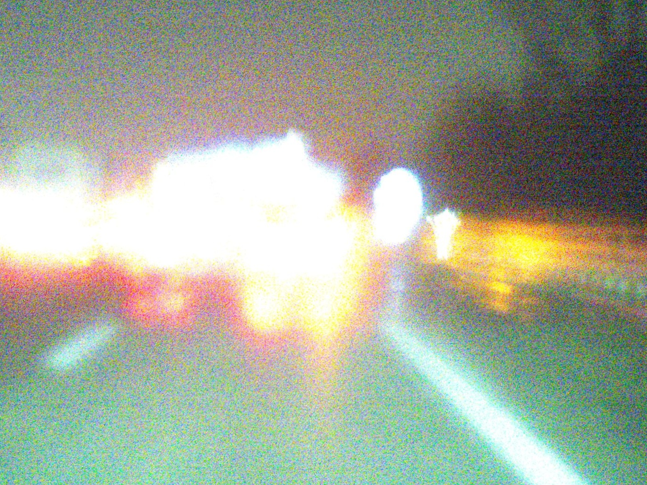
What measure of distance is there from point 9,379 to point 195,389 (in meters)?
1.66

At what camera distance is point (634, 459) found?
1044 centimetres

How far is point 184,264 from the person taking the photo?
51503mm

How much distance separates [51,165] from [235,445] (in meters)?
45.6

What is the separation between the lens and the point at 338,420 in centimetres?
1224

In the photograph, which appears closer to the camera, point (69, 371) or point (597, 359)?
point (69, 371)

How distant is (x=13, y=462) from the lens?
9.81 m

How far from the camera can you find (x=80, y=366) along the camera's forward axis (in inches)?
644

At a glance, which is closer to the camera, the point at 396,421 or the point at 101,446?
the point at 101,446

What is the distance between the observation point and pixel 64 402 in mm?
13173

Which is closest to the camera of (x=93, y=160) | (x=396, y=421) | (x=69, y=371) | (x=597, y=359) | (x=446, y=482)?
(x=446, y=482)

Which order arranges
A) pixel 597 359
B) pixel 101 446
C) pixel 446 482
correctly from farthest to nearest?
1. pixel 597 359
2. pixel 101 446
3. pixel 446 482

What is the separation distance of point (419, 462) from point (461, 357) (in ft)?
24.6

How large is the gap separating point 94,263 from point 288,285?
23.7 metres

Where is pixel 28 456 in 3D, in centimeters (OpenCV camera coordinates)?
(-184, 132, 1003)

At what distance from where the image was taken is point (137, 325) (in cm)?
2166

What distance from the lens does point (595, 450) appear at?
10811 millimetres

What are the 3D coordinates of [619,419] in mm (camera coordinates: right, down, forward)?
(2289, 1359, 12504)

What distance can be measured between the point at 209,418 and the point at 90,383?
249 cm

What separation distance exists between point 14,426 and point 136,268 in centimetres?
4011

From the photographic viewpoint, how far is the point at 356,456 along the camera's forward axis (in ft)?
33.7

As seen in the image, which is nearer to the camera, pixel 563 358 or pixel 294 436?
pixel 294 436

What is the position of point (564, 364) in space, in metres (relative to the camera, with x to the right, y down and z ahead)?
(2.57, 1.30, 17.24)
